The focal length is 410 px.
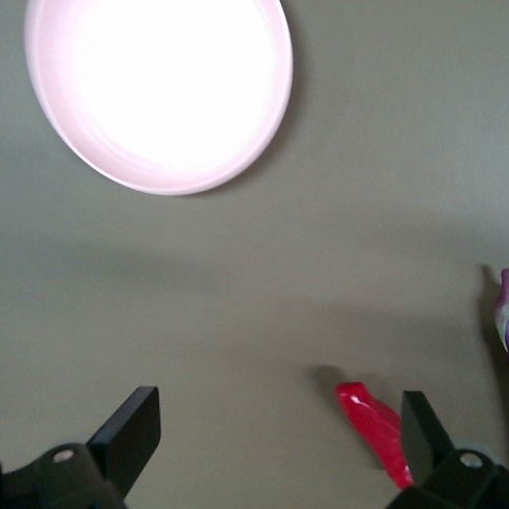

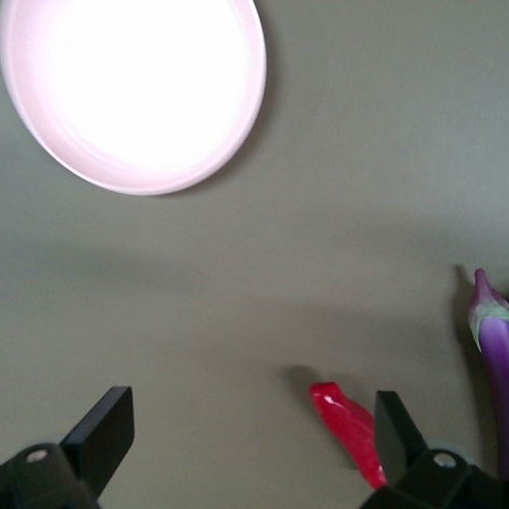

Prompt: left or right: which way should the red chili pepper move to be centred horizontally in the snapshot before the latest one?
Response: Left.

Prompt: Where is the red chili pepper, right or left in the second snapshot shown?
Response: Right.

